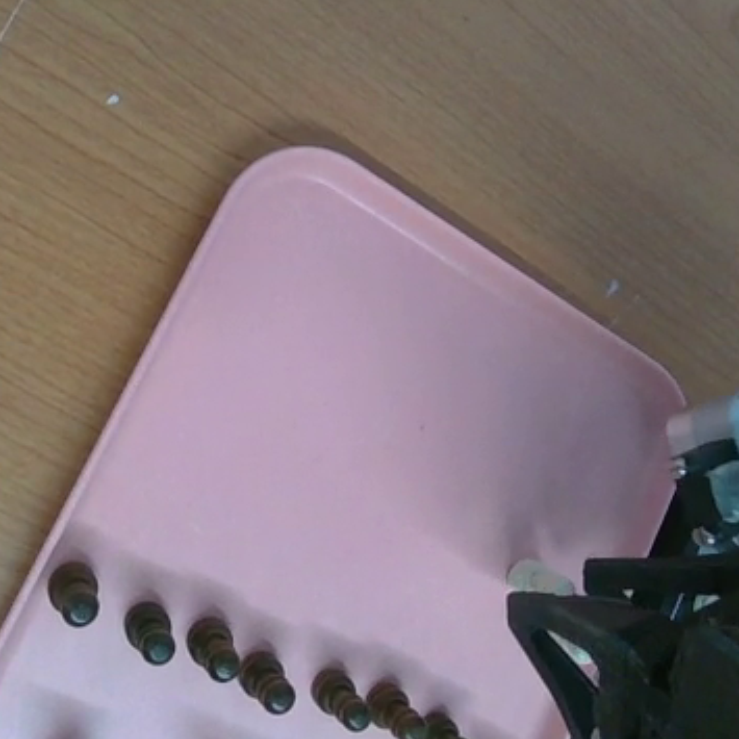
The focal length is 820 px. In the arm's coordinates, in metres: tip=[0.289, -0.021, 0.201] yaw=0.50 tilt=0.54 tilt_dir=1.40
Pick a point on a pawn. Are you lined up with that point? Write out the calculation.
Pawn: pixel (146, 619)
Where the gripper would land: (104, 478)
Offset right in the image ≈ 0.013 m
Offset up in the image ≈ -0.046 m
Image right, in the arm's axes = (cos(yaw), sin(yaw)) = (cos(0.50), sin(0.50)) = (0.878, 0.479)
Image up, in the arm's axes = (-sin(yaw), cos(yaw)) = (-0.479, 0.878)
Move = offset right * image right + offset up * image up = 0.013 * (0.878, 0.479) + (-0.046) * (-0.479, 0.878) = (0.033, -0.034) m
Goal = tip + move = (0.289, -0.021) + (0.033, -0.034) = (0.322, -0.055) m
Distance to move = sqrt(0.033^2 + (-0.034)^2) = 0.047 m
Lined up (within 0.02 m)? 0.047 >= 0.02, so no
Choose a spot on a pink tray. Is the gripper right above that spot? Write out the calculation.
Pink tray: pixel (365, 419)
Where the gripper would land: (104, 478)
Offset right in the image ≈ 0.095 m
Offset up in the image ≈ 0.018 m
Image right, in the arm's axes = (cos(yaw), sin(yaw)) = (cos(0.50), sin(0.50)) = (0.878, 0.479)
Image up, in the arm's axes = (-sin(yaw), cos(yaw)) = (-0.479, 0.878)
Move = offset right * image right + offset up * image up = 0.095 * (0.878, 0.479) + 0.018 * (-0.479, 0.878) = (0.075, 0.061) m
Goal = tip + move = (0.289, -0.021) + (0.075, 0.061) = (0.364, 0.040) m
Distance to move = sqrt(0.075^2 + 0.061^2) = 0.097 m
Lined up (within 0.02 m)? 0.097 >= 0.02, so no
